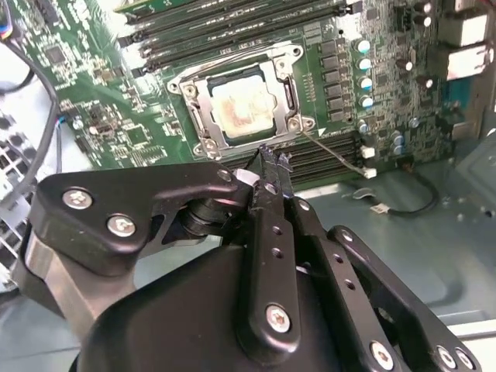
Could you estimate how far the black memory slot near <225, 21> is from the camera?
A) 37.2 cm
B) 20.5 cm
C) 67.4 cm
B
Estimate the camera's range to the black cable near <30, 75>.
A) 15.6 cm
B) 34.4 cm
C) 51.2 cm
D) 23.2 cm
D
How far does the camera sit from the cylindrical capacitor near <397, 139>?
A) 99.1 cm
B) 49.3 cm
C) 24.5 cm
C
